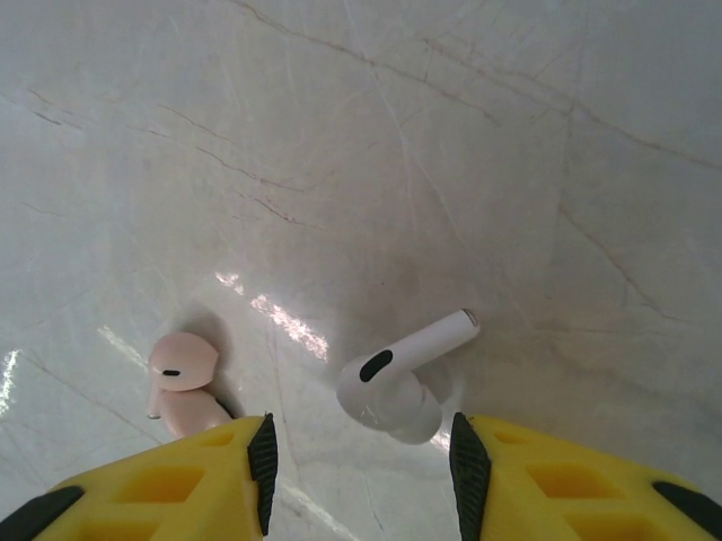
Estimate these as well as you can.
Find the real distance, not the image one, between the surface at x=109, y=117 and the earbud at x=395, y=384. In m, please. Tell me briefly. ~0.095 metres
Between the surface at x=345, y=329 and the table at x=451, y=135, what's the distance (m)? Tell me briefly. Around 0.047 metres.
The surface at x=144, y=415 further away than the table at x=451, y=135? Yes.
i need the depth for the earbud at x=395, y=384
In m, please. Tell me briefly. It's roughly 0.089 metres from the lens.
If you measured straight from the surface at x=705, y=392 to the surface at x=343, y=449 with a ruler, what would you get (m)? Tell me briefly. roughly 0.076 metres
